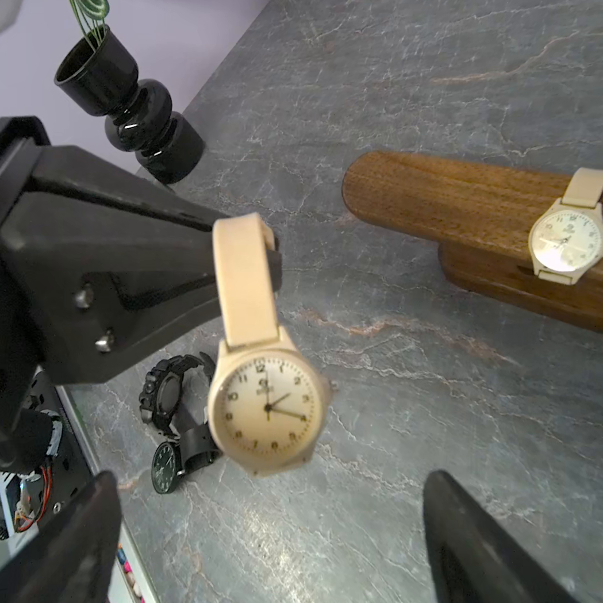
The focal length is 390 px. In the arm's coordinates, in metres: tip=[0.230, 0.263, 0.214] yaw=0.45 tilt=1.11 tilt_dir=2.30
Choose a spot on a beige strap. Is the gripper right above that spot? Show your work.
Beige strap: pixel (239, 236)
Where the gripper would land: (429, 526)
Error right in the picture ≈ 0.004 m
Error up in the picture ≈ 0.058 m
Picture right, in the arm's axes = (cos(yaw), sin(yaw)) = (cos(0.45), sin(0.45)) = (0.900, 0.435)
Picture up, in the arm's axes = (-sin(yaw), cos(yaw)) = (-0.435, 0.900)
Move = error right · picture right + error up · picture up = 0.004 · (0.900, 0.435) + 0.058 · (-0.435, 0.900) = (-0.022, 0.054) m
Target = tip + move = (0.230, 0.263) + (-0.022, 0.054) = (0.208, 0.317) m
Length of the move = √((-0.022)² + 0.054²) = 0.058 m
Lined up (within 0.02 m)? 0.058 ≥ 0.02, so no
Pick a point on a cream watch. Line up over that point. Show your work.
Cream watch: pixel (271, 394)
Where the gripper would land: (429, 526)
Error right in the picture ≈ 0.005 m (as if seen from straight overhead; perspective puts the point's pixel left of the landing spot)
Error up in the picture ≈ 0.021 m
Picture right, in the arm's axes = (cos(yaw), sin(yaw)) = (cos(0.45), sin(0.45)) = (0.900, 0.435)
Picture up, in the arm's axes = (-sin(yaw), cos(yaw)) = (-0.435, 0.900)
Move = error right · picture right + error up · picture up = 0.005 · (0.900, 0.435) + 0.021 · (-0.435, 0.900) = (-0.005, 0.021) m
Target = tip + move = (0.230, 0.263) + (-0.005, 0.021) = (0.225, 0.284) m
Length of the move = √((-0.005)² + 0.021²) = 0.022 m
Lined up already (within 0.02 m)? 0.022 ≥ 0.02, so no
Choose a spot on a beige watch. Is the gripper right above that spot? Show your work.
Beige watch: pixel (569, 241)
Where the gripper would land: (429, 526)
Error right in the picture ≈ 0.108 m
Error up in the picture ≈ 0.110 m
Picture right, in the arm's axes = (cos(yaw), sin(yaw)) = (cos(0.45), sin(0.45)) = (0.900, 0.435)
Picture up, in the arm's axes = (-sin(yaw), cos(yaw)) = (-0.435, 0.900)
Move = error right · picture right + error up · picture up = 0.108 · (0.900, 0.435) + 0.110 · (-0.435, 0.900) = (0.049, 0.146) m
Target = tip + move = (0.230, 0.263) + (0.049, 0.146) = (0.279, 0.409) m
Length of the move = √(0.049² + 0.146²) = 0.154 m
Lined up (within 0.02 m)? 0.154 ≥ 0.02, so no
